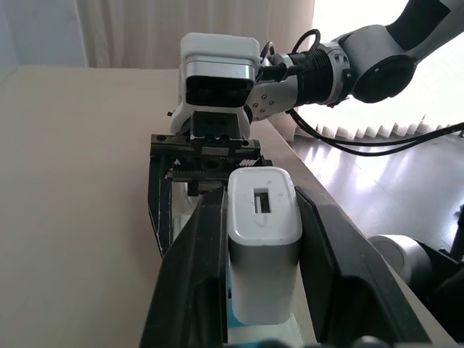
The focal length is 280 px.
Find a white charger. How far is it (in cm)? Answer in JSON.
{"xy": [262, 240], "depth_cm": 8.0}
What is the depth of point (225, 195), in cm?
9.4
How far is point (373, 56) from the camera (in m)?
0.29
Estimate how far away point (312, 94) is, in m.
0.30
